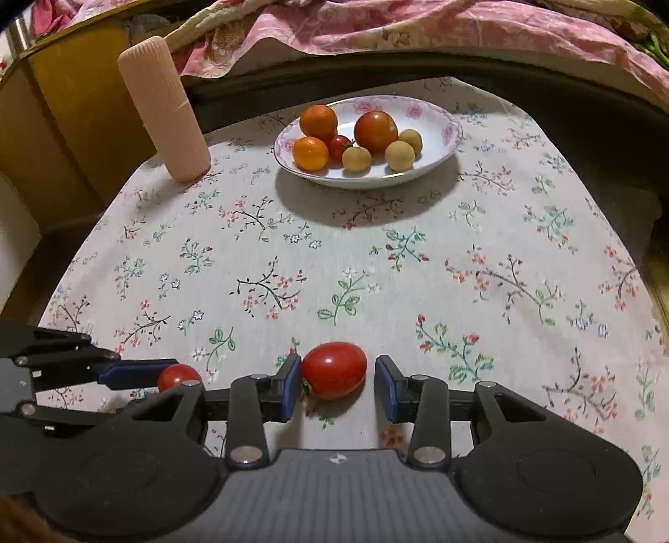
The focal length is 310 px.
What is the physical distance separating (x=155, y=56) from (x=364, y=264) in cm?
30.5

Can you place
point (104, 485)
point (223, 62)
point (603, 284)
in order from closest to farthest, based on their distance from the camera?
point (104, 485) < point (603, 284) < point (223, 62)

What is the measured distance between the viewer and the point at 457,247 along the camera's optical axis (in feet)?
0.70

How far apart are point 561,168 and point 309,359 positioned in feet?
1.02

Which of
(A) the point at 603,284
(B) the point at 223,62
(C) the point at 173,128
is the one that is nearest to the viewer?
(A) the point at 603,284

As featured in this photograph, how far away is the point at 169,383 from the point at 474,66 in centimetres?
47.0

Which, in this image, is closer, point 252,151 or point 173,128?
point 173,128

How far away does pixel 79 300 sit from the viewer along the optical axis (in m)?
0.24

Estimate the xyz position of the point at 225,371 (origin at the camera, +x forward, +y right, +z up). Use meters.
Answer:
(0.189, -0.072, -0.052)

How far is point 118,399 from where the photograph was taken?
0.18 m

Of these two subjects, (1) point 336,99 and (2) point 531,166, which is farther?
(1) point 336,99

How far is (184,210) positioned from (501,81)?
433 millimetres

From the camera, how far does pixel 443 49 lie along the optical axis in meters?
0.29

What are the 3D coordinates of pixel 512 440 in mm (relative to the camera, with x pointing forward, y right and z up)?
(55, 39, -33)

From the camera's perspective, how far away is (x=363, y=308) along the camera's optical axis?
0.656 feet

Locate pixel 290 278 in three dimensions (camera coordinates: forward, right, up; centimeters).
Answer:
(22.5, -3.4, 0.9)

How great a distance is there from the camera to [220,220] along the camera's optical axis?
0.28 metres

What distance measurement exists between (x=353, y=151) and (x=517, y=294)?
0.18 m

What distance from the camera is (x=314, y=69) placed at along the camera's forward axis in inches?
13.50

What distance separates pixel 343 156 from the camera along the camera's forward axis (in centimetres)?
26.8

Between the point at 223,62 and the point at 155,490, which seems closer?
the point at 155,490

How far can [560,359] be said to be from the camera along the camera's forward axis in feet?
0.49

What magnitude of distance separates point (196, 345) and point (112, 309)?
4.69 inches
